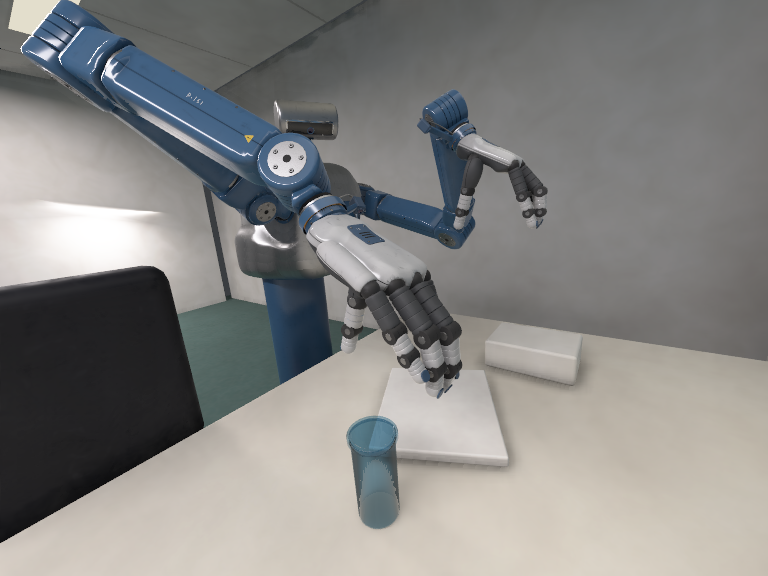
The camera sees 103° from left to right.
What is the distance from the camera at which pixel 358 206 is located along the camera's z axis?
0.492m

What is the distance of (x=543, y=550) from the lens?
402 millimetres

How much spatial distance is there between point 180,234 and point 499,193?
4494mm

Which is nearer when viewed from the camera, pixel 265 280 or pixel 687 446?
pixel 687 446

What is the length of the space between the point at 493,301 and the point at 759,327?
4.830ft

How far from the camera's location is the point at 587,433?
594mm

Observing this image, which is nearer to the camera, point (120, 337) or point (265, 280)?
point (120, 337)

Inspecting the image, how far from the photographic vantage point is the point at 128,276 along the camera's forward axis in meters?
0.602

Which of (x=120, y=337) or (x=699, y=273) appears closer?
(x=120, y=337)

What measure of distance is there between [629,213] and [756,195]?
522 millimetres

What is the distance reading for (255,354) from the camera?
9.969 feet

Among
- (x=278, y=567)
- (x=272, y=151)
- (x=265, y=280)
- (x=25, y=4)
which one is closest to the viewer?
(x=272, y=151)

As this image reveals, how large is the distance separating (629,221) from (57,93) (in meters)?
5.731

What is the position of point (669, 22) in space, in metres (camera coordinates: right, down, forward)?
(1.538, -1.431, 1.644)

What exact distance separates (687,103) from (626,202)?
1.812 feet

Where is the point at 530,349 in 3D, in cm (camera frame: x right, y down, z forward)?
(37.6, 15.8, 78.2)

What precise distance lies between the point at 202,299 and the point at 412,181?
3970mm

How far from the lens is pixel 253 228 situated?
1.110 metres

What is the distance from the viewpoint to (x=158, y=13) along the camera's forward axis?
8.071 ft

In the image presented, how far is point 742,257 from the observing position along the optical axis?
1.689 meters

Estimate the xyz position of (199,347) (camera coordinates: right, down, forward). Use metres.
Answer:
(-2.001, 0.645, 3.308)

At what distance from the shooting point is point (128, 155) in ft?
13.068

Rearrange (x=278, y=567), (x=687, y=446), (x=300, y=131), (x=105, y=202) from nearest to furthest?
(x=278, y=567) < (x=687, y=446) < (x=300, y=131) < (x=105, y=202)
